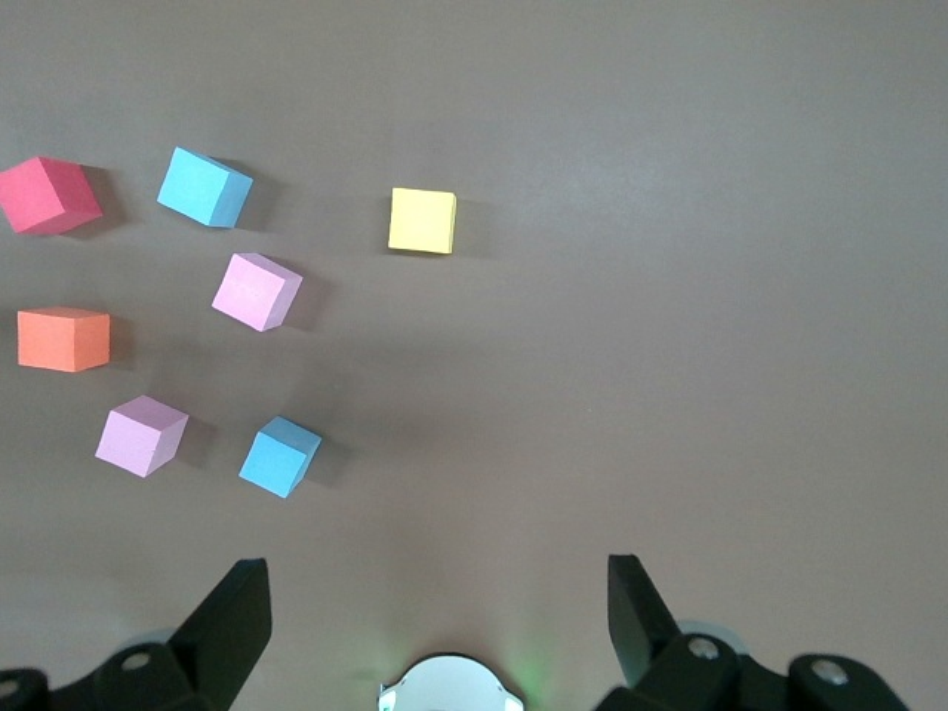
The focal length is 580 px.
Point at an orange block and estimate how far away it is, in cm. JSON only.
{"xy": [61, 339], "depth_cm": 61.2}
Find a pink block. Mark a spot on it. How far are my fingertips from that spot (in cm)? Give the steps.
Where the fingertips would meet: pixel (439, 566), depth: about 16.4 cm
Pink block: pixel (258, 289), depth: about 59.8 cm
Ahead = object depth - fingertip depth = 59.8 - 16.4 = 43.4 cm
Right of the fingertips: about -21.8 cm
Down from the fingertips: about -13.1 cm
Total distance = sqrt(ahead^2 + right^2 + down^2) = sqrt(43.4^2 + (-21.8)^2 + (-13.1)^2) = 50.3 cm
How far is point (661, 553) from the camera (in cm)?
70.3
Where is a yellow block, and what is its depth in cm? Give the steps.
Location: (422, 214)
Edge pixels: (392, 218), (454, 223)
Size in pixels = sqrt((454 - 392)^2 + (223 - 218)^2) = 62 px
Physical size: about 6.3 cm
Distance = focal length * physical size / size in pixels = 580 * 6.3 / 62 = 58.9 cm
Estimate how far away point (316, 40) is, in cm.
60.6
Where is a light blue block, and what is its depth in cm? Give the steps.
Location: (202, 188)
Edge pixels: (192, 218), (215, 160)
Size in pixels = sqrt((215 - 192)^2 + (218 - 160)^2) = 62 px
Physical size: about 6.4 cm
Distance = focal length * physical size / size in pixels = 580 * 6.4 / 62 = 59.9 cm
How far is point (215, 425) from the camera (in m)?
0.692
